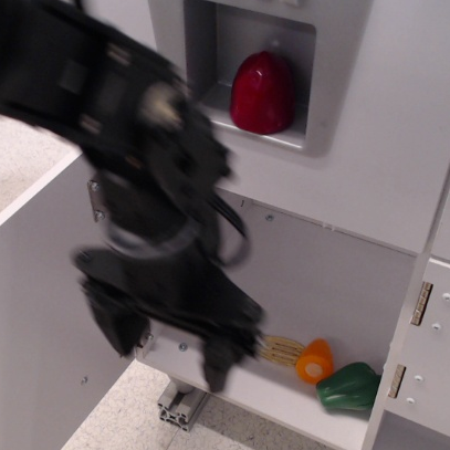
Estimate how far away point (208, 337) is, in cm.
32.9
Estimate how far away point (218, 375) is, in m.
0.332
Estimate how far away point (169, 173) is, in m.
0.236
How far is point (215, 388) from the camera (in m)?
0.348
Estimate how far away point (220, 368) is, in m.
0.325
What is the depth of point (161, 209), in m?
0.258
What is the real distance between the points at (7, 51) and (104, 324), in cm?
21.7
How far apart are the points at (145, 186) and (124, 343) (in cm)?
13.4
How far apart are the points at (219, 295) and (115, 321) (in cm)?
6.2
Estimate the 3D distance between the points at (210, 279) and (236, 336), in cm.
3.0
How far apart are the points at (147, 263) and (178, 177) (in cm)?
4.8
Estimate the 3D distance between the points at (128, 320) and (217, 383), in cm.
5.9
